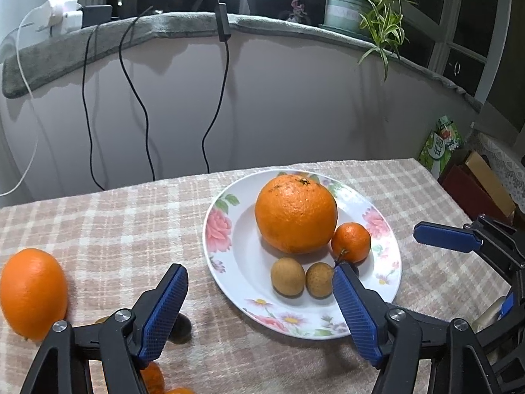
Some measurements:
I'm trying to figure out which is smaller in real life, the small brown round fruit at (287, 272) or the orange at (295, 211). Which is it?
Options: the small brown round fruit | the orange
the small brown round fruit
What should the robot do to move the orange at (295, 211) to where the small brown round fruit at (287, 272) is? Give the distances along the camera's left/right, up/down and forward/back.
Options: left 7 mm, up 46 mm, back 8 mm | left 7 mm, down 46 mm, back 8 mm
left 7 mm, down 46 mm, back 8 mm
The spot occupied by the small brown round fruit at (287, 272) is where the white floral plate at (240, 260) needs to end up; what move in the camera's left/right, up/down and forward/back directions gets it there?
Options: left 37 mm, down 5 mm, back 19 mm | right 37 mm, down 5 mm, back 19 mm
right 37 mm, down 5 mm, back 19 mm
